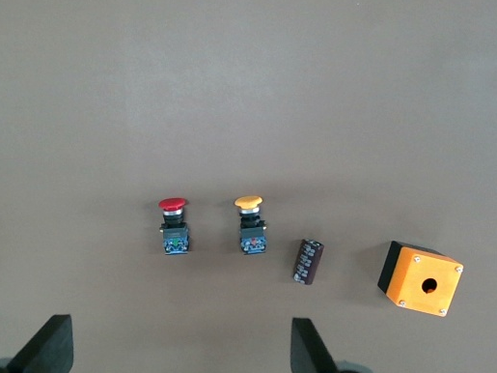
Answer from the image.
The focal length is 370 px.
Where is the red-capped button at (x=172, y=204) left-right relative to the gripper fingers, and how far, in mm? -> left by 39 millimetres
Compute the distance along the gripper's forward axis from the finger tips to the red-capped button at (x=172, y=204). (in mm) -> about 368 millimetres
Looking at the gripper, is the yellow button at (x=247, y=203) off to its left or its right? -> right
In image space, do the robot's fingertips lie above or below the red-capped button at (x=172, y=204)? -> below
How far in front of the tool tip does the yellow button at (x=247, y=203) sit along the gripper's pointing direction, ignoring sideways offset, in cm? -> about 36.1 centimetres
